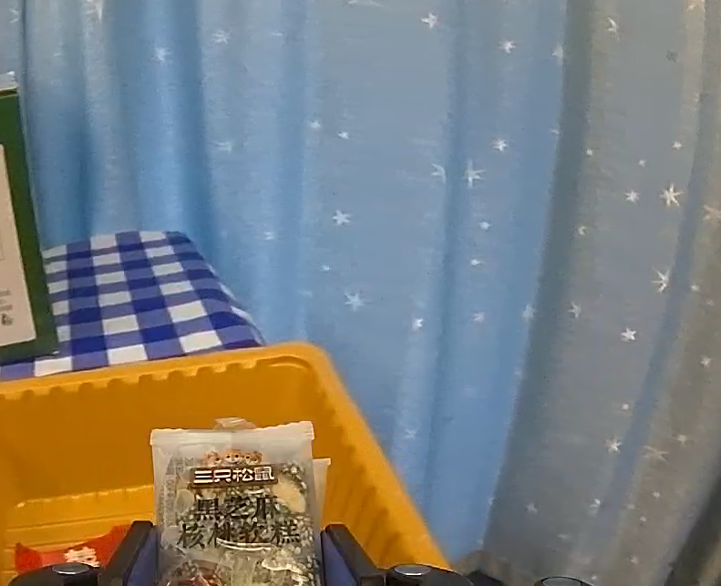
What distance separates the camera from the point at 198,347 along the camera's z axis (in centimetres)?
49.0

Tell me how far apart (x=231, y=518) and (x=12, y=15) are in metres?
0.72

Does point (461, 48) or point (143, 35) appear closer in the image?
point (143, 35)

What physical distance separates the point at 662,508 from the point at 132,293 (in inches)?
34.07

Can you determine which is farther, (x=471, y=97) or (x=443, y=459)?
(x=443, y=459)

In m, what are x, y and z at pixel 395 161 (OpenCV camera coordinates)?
(0.043, -0.152, 0.788)

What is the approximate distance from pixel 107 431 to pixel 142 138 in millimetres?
477

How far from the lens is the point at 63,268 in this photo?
63.1 centimetres

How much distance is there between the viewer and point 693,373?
0.89 meters

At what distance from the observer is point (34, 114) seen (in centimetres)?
68.0

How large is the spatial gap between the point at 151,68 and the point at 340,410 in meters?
0.54

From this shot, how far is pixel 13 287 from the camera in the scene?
0.44m

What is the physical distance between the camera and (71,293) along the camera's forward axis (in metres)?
0.57

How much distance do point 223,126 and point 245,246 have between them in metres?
0.15

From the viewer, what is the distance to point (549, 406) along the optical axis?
0.99m

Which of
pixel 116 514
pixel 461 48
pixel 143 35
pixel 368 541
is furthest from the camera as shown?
pixel 461 48

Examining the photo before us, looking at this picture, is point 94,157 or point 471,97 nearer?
point 94,157

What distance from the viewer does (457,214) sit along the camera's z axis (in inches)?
33.44

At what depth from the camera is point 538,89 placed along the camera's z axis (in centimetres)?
80.8

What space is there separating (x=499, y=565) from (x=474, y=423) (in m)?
0.34

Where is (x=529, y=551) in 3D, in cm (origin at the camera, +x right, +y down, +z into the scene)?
(30.6, 43.6, 110.8)

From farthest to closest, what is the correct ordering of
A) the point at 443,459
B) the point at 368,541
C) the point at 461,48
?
the point at 443,459
the point at 461,48
the point at 368,541

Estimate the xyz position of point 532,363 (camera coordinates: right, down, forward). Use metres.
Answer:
(0.254, 0.097, 0.981)
